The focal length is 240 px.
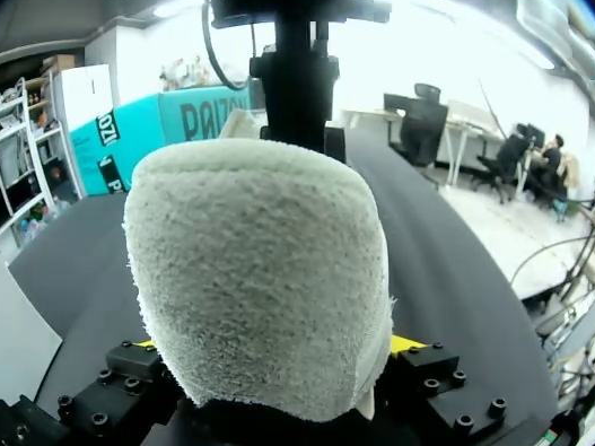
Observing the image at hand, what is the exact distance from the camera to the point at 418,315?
13.7cm

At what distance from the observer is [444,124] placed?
71.72 inches

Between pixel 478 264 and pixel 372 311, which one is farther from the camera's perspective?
pixel 478 264

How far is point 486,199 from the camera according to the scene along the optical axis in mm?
2229

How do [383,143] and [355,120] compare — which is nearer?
[383,143]

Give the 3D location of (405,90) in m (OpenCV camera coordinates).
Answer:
(1.406, -1.736, 2.521)

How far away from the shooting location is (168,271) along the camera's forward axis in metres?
0.047

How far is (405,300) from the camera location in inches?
5.88

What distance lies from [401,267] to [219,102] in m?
0.473

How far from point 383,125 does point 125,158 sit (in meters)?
2.818

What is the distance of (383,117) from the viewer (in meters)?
2.268

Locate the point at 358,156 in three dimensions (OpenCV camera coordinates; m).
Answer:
(0.128, -0.141, 0.477)

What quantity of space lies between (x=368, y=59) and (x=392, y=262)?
3124mm

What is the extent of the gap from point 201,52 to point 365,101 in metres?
2.278

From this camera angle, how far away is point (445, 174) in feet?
9.194

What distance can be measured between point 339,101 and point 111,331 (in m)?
3.107

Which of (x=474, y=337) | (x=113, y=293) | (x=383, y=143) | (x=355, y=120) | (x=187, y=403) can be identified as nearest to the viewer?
(x=187, y=403)

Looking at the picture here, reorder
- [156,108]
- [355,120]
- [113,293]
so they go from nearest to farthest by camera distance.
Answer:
[113,293] < [156,108] < [355,120]

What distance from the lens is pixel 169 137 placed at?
31.2 centimetres

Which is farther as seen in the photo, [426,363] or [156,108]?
[156,108]

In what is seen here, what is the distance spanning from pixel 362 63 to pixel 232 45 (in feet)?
5.258

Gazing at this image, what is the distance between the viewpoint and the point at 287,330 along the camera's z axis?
1.95 inches

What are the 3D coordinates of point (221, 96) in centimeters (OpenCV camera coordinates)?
(-16.1, -28.4, 45.6)
